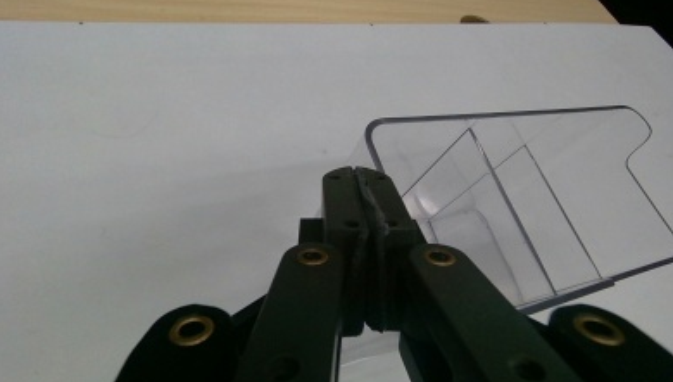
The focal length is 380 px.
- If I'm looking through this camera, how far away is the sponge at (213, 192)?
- I don't see a sponge.
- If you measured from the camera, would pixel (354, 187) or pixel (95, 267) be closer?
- pixel (354, 187)
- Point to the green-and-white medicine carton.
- I can't spot any green-and-white medicine carton.
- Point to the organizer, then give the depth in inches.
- (516, 204), 9.9 inches
